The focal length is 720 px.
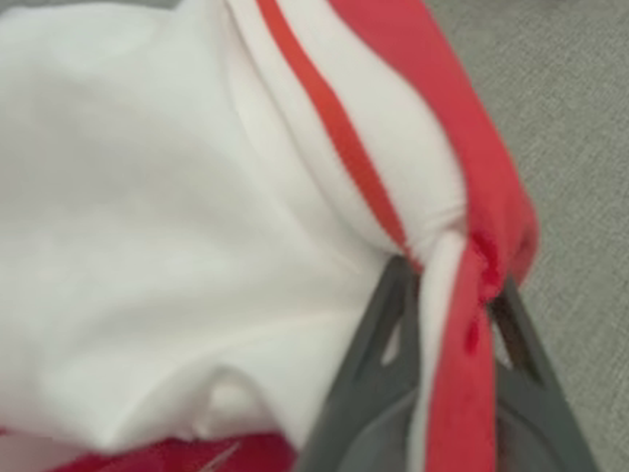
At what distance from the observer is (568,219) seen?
17.0 cm

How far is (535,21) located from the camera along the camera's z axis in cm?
21.4

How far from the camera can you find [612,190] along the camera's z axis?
178 millimetres

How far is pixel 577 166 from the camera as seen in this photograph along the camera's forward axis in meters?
0.181

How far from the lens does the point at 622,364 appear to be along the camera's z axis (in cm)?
14.8

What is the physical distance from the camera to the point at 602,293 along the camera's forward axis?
0.159m
